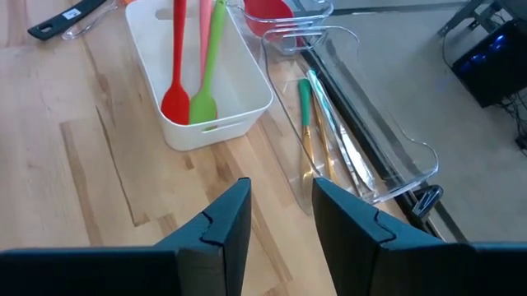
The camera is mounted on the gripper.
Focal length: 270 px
Q: From the camera's point of view, which way should the gripper move to reach the red spoon at (176, 99), left or right?
A: left
Q: Should the camera swing left or right to carry the red spoon at (176, 99) away from the centre of the view?
A: right
